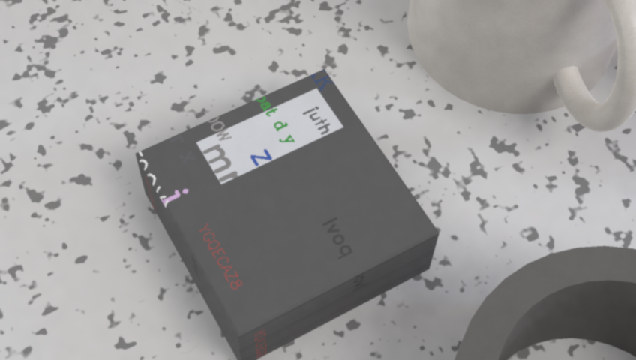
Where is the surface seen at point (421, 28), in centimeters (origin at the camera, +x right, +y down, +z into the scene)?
(4.0, -5.8, 39.4)

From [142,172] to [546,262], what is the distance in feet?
0.460

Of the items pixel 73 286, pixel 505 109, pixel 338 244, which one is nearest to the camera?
pixel 338 244

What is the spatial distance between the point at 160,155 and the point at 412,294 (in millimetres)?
100

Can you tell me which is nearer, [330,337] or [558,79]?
[330,337]

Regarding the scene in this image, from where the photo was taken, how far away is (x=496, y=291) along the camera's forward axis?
1.005 ft

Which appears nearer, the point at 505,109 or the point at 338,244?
the point at 338,244

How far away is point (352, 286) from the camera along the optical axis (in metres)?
0.335

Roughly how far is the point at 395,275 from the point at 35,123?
5.94 inches

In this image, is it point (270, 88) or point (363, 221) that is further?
point (270, 88)

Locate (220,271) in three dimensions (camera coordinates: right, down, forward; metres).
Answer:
(-0.031, 0.030, 0.328)

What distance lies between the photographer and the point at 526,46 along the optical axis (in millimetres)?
361

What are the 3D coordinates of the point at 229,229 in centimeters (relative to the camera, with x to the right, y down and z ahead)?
(-2.9, 1.6, 33.5)

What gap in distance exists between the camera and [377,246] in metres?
0.333

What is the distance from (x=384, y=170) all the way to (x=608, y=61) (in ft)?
0.366

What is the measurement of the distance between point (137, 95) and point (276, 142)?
0.243 ft

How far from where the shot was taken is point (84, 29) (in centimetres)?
41.3

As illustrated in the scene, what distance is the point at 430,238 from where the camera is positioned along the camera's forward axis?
1.106 ft

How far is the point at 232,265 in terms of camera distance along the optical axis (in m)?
0.329

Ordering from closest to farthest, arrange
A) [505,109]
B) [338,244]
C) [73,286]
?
1. [338,244]
2. [73,286]
3. [505,109]

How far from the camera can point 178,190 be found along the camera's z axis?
0.342 meters

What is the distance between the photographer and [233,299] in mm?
323

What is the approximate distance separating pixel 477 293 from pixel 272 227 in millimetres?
78
